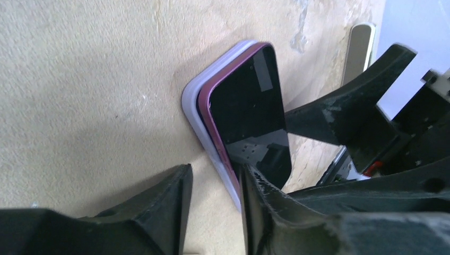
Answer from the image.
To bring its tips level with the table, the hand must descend 0.7 inches.
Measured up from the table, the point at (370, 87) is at 2.8 inches.
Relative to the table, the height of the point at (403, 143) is 4.0 inches.
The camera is 4.3 inches above the table.
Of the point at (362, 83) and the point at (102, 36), the point at (362, 83) is higher.
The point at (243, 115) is 0.9 inches above the table.
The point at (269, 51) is 0.9 inches above the table.
